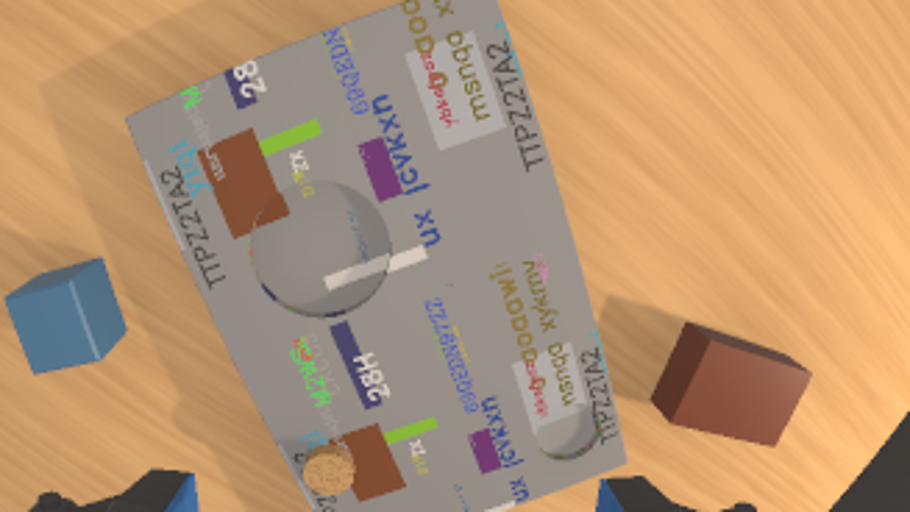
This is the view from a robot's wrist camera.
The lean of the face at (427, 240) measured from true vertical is 90 deg.
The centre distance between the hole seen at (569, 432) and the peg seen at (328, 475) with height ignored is 0.092 m.
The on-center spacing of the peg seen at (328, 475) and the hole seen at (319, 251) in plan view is 0.083 m.
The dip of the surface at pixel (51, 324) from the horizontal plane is 0 deg.
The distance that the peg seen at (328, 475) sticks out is 0.007 m.
